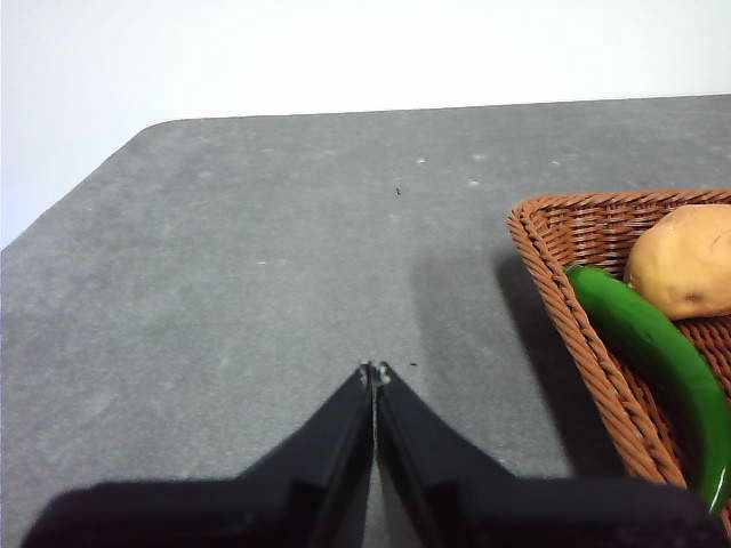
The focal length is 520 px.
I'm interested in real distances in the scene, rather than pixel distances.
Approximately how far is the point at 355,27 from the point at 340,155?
209mm

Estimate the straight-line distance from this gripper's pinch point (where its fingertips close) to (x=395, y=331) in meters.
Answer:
0.203

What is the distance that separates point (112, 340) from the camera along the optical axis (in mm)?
340

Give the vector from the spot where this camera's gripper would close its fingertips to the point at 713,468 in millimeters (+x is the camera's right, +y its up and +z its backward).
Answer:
(136, -51, -75)

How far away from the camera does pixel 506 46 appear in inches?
28.00

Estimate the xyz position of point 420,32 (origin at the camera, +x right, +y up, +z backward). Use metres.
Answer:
(0.063, 0.325, -0.699)

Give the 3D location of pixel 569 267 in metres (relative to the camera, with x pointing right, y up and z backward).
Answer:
(0.120, 0.004, -0.320)

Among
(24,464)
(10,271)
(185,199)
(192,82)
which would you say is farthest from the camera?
(192,82)

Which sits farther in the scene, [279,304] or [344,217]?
[344,217]

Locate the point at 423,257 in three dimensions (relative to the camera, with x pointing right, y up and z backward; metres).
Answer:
(0.039, 0.014, -0.412)

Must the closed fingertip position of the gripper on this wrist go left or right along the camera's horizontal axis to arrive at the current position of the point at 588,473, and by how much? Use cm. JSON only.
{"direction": "right", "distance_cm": 10.0}

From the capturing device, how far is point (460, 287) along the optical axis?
14.74 inches

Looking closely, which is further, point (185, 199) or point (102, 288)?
point (185, 199)

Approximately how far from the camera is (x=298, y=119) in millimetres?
730

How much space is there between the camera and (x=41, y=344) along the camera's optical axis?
1.114ft

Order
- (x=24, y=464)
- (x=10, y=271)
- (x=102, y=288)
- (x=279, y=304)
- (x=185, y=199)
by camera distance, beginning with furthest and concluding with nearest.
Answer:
(x=185, y=199) → (x=10, y=271) → (x=102, y=288) → (x=279, y=304) → (x=24, y=464)

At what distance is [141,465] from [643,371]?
25.6 cm

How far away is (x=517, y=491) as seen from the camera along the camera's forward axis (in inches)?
2.16

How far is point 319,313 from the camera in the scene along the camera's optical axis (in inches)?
13.98

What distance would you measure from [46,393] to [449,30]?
2.072ft

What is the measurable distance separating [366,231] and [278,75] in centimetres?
38.3

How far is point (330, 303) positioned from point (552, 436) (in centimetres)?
17.0

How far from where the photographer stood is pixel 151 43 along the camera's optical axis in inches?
27.36

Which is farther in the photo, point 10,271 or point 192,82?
point 192,82

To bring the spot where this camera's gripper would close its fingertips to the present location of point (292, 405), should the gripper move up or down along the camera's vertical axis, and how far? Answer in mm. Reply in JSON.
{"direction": "down", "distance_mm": 46}

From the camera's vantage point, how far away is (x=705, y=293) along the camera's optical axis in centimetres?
27.8

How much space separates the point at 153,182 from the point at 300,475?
54.9cm
